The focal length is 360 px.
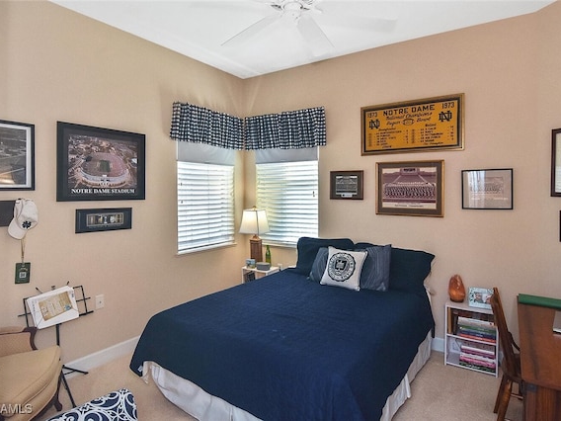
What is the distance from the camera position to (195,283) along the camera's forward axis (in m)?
4.00

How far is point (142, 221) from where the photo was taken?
3455 mm

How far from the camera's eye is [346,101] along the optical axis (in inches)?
151

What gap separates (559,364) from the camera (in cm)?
157

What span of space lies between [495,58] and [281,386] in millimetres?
3078

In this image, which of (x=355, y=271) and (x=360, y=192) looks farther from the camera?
(x=360, y=192)

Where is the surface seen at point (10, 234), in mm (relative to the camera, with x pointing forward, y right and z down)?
(2529, -1887, 169)

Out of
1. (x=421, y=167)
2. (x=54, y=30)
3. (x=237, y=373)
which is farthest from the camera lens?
(x=421, y=167)

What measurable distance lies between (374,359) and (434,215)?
1783mm

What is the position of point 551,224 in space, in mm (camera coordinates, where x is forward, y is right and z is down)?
(2813, 2106, 111)

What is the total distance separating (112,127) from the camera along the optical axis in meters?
3.16

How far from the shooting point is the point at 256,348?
6.72 ft

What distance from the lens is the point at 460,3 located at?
9.09ft

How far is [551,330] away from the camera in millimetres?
1992

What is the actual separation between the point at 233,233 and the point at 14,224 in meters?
2.34

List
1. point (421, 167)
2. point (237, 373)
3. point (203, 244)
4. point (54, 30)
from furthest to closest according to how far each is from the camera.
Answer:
point (203, 244) → point (421, 167) → point (54, 30) → point (237, 373)

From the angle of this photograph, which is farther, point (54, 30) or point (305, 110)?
point (305, 110)

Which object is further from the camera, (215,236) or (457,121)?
(215,236)

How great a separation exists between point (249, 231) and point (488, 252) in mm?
2390

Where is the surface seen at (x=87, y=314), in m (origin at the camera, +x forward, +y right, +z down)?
(3.05, -1.63, 0.88)

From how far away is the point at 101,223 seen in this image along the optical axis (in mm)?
3105

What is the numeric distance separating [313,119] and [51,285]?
9.47ft

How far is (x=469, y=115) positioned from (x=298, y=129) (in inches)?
67.0
